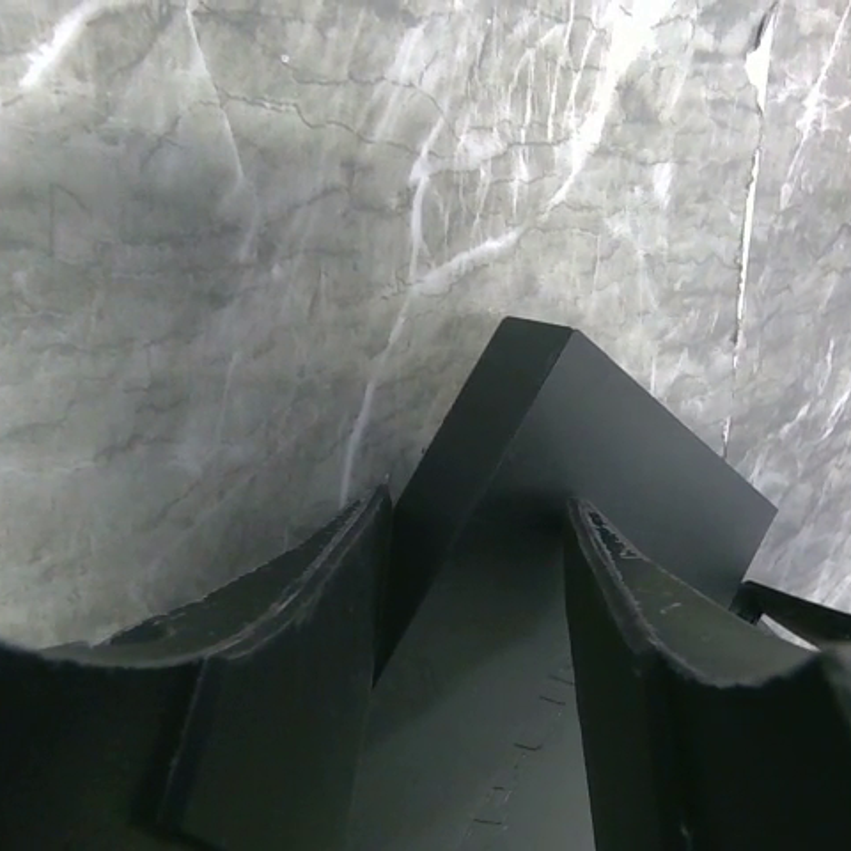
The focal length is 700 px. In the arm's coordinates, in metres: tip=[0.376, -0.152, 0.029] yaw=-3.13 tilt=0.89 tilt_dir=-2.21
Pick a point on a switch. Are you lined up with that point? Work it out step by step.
Switch: at (600, 461)
Where the gripper would land, going straight down: (478, 512)
Offset right in the image ≈ 0.025 m
Offset up in the image ≈ 0.010 m
Image right, in the arm's axes = (cos(yaw), sin(yaw)) = (cos(-3.13), sin(-3.13)) = (-1.000, -0.012)
Image up, in the arm's axes = (-sin(yaw), cos(yaw)) = (0.012, -1.000)
Move = offset right × image right + offset up × image up = 0.025 × (-1.000, -0.012) + 0.010 × (0.012, -1.000) = (-0.025, -0.010) m
Target = tip + move = (0.376, -0.152) + (-0.025, -0.010) = (0.351, -0.162) m
Length of the move = √((-0.025)² + (-0.010)²) = 0.027 m
Lined up (within 0.02 m)? 0.027 ≥ 0.02, so no
